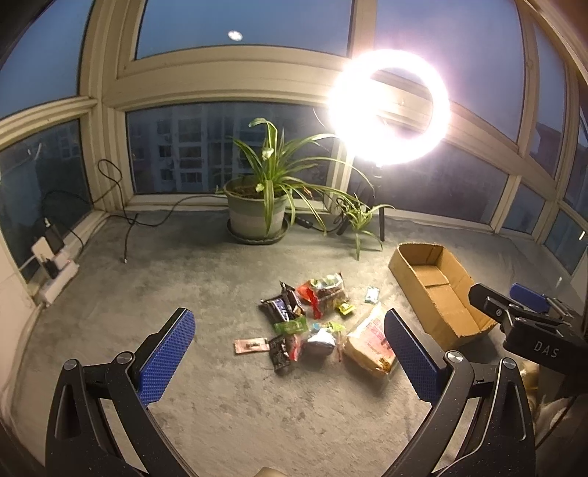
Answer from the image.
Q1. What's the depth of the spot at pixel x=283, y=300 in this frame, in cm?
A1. It's 37.1 centimetres away.

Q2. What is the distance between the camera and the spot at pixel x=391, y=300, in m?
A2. Close to 0.410 metres.

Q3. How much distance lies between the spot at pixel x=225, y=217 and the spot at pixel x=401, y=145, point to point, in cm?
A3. Straight line: 48.1 centimetres.

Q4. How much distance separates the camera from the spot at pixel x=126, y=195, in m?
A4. I'd estimate 0.591 metres.

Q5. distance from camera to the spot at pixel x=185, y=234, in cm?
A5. About 51.6 centimetres.

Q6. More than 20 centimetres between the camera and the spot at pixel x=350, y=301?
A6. Yes.

